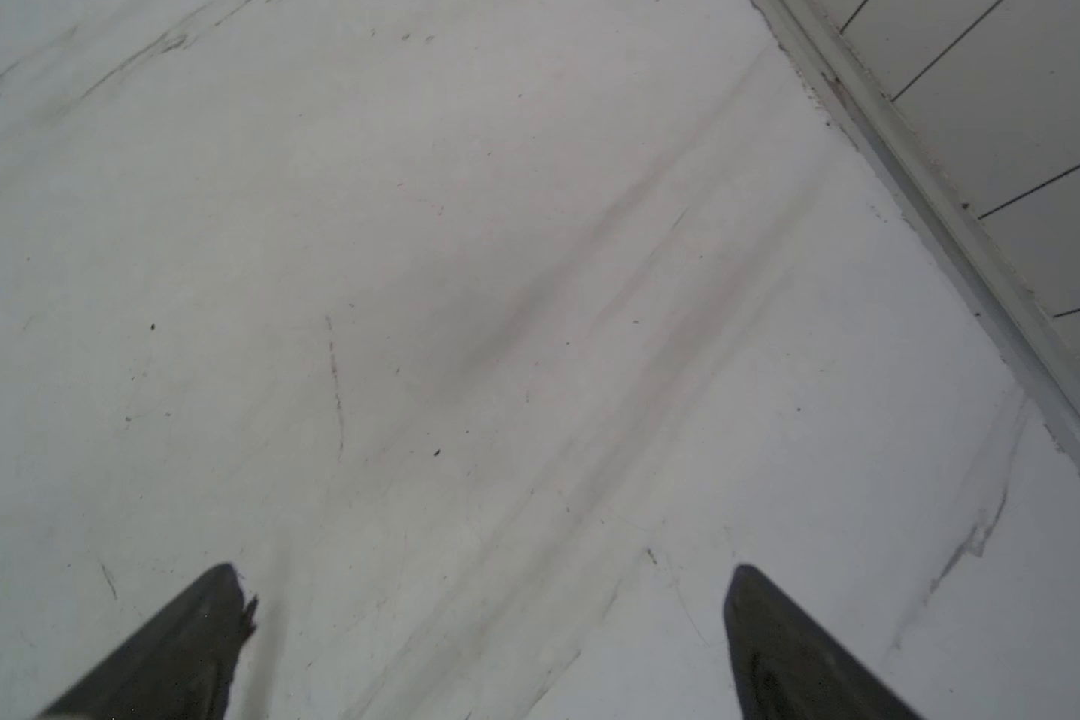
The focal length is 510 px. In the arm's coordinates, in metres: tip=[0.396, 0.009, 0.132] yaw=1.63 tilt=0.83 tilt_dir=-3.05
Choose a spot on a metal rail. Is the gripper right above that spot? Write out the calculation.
Metal rail: at (955, 229)
Spot straight below the gripper: (498, 550)
Error right in the image: about 0.241 m
Error up in the image: about 0.145 m
Image right, in the arm's axes = (cos(yaw), sin(yaw)) = (cos(1.63), sin(1.63)) = (-0.059, 0.998)
Image up, in the arm's axes = (-sin(yaw), cos(yaw)) = (-0.998, -0.059)
Move = error right * image right + error up * image up = 0.241 * (-0.059, 0.998) + 0.145 * (-0.998, -0.059) = (-0.159, 0.232) m
Goal = tip + move = (0.396, 0.009) + (-0.159, 0.232) = (0.237, 0.241) m
Distance to move = sqrt((-0.159)^2 + 0.232^2) = 0.281 m
Lined up (within 0.02 m)? 0.281 >= 0.02, so no
